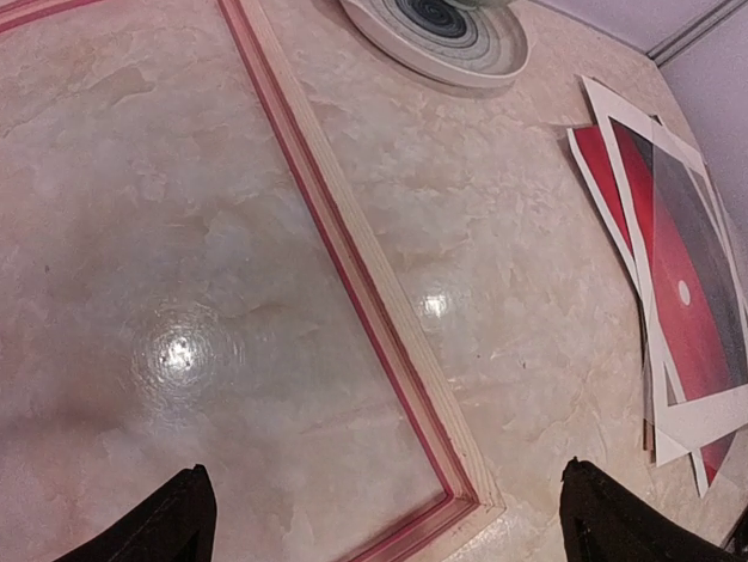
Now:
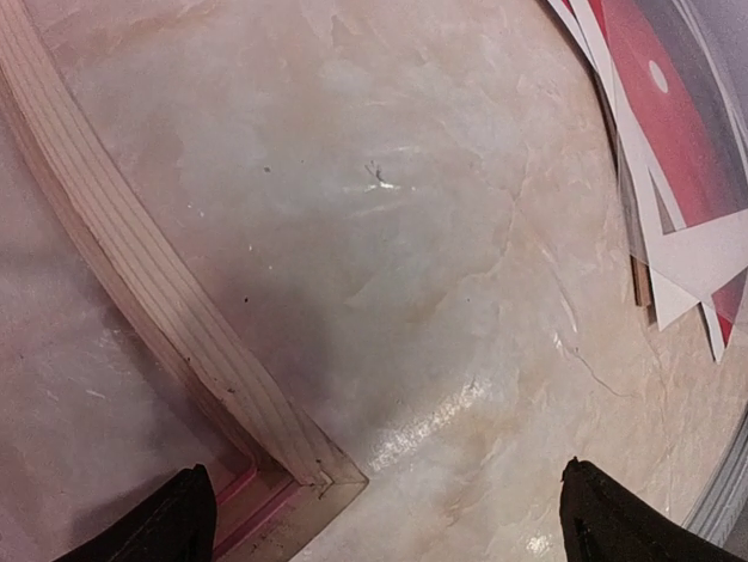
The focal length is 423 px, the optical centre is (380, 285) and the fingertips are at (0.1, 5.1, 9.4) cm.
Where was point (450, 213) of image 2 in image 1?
[552, 388]
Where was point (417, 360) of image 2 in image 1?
[528, 461]
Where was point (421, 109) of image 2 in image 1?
[546, 329]
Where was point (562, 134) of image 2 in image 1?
[614, 343]
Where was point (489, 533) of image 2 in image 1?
out of view
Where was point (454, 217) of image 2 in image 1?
[554, 390]
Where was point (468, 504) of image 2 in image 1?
[537, 546]
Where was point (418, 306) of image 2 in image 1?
[532, 434]
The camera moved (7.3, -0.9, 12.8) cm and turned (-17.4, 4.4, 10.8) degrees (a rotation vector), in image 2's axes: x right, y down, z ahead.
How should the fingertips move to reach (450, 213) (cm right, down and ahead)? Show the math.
In image 1: (552, 388)
Lens distortion: too large to triangulate
Depth by eye ~ 14.7 cm
Right of the camera = (x - centre x) * depth / focal length = (450 - 380) * 14.7 / 423 = 2.4 cm
Down from the camera = (y - centre y) * depth / focal length = (213 - 285) * 14.7 / 423 = -2.5 cm
Offset = (right, down, depth) - fingertips = (2.4, -2.5, 14.7) - (0.1, 5.1, 9.4) = (2.3, -7.6, 5.3) cm
Would closing now pinch that exact spot? no
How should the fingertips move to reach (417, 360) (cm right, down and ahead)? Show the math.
In image 1: (528, 461)
Lens distortion: too large to triangulate
Depth by eye ~ 13.7 cm
Right of the camera = (x - centre x) * depth / focal length = (417 - 380) * 13.7 / 423 = 1.2 cm
Down from the camera = (y - centre y) * depth / focal length = (360 - 285) * 13.7 / 423 = 2.4 cm
Offset = (right, down, depth) - fingertips = (1.2, 2.4, 13.7) - (0.1, 5.1, 9.4) = (1.1, -2.7, 4.3) cm
Would closing now pinch that exact spot? no
